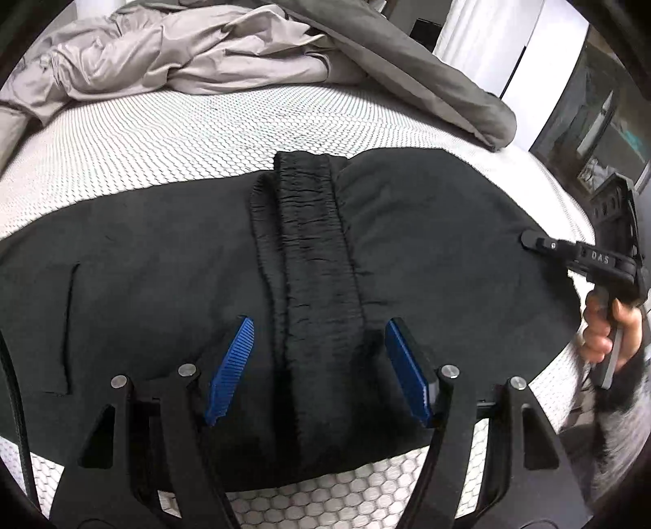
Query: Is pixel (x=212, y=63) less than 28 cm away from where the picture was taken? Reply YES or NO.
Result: NO
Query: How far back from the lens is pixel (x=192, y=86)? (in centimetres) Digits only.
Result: 42.1
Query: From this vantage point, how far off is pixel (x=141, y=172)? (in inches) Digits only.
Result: 9.2
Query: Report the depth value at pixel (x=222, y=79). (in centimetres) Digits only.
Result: 42.9
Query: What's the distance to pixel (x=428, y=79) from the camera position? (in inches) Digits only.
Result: 18.3
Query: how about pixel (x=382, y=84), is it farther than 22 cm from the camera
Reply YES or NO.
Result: YES
